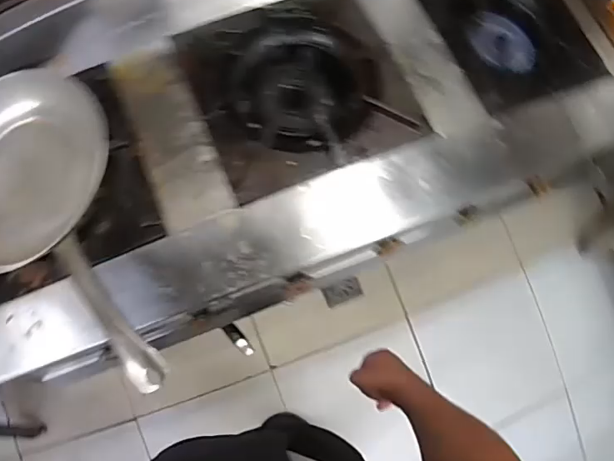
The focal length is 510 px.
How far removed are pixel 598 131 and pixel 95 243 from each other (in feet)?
2.870

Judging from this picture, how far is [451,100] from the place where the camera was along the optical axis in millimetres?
729

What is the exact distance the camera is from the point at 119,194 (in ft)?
2.199

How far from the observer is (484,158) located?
29.59 inches

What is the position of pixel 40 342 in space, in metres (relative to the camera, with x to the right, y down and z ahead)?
(-0.362, 0.151, 0.621)

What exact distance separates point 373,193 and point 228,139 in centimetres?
22.8

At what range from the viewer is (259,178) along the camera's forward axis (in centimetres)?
67.0

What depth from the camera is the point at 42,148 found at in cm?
68.8

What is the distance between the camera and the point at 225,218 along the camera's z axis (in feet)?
2.184

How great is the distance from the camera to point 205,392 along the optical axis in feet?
4.428

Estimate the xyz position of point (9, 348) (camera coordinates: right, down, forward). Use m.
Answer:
(-0.413, 0.161, 0.615)

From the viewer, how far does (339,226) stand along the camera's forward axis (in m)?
0.693

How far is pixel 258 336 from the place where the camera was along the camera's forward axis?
1374 mm

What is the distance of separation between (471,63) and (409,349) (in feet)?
2.795

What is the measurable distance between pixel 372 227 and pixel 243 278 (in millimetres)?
188

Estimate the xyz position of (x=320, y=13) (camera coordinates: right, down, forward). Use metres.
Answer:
(0.032, -0.351, 0.783)
